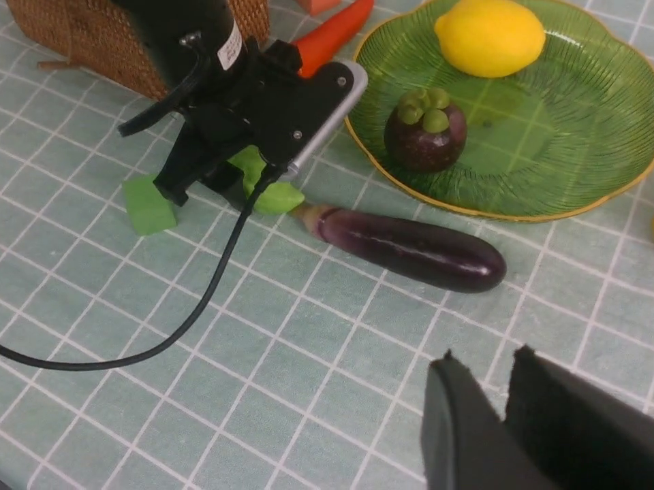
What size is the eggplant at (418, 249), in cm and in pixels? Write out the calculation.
Physical size ≈ 16.8 cm
Edges: (291, 213), (505, 275)
Apparent size = √((505 − 291)² + (275 − 213)²) = 223 px
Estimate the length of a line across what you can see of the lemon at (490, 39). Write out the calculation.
Physical size ≈ 8.7 cm
Edges: (438, 39), (545, 39)
Apparent size = 545 − 438 = 107 px
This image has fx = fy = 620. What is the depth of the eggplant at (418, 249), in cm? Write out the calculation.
Depth = focal length × physical size / apparent size = 620 × 16.8 / 223 = 46.7 cm
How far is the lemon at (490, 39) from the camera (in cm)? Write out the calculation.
Depth = focal length × physical size / apparent size = 620 × 8.7 / 107 = 50.4 cm
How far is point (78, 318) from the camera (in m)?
0.488
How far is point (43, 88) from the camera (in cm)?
62.1
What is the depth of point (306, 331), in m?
0.462
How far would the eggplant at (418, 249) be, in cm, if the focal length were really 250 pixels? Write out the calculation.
Depth = focal length × physical size / apparent size = 250 × 16.8 / 223 = 18.8 cm
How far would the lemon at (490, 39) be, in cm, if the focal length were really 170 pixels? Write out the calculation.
Depth = focal length × physical size / apparent size = 170 × 8.7 / 107 = 13.8 cm
